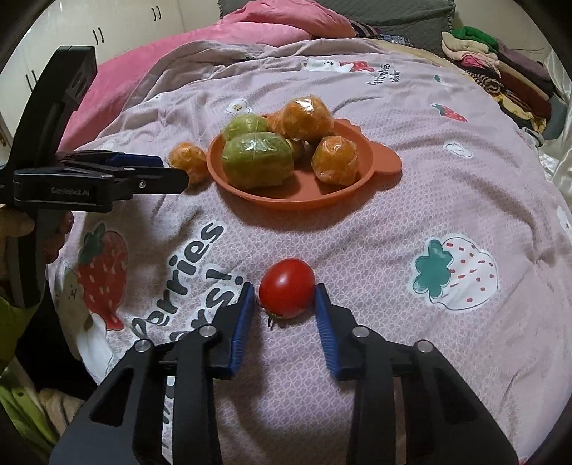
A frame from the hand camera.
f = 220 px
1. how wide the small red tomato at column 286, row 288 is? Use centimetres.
About 3 centimetres.
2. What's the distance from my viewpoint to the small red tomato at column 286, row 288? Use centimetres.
About 11 centimetres.
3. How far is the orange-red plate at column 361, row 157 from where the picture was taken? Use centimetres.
About 16 centimetres.
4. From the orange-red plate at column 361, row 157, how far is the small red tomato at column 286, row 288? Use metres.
About 0.12 metres.
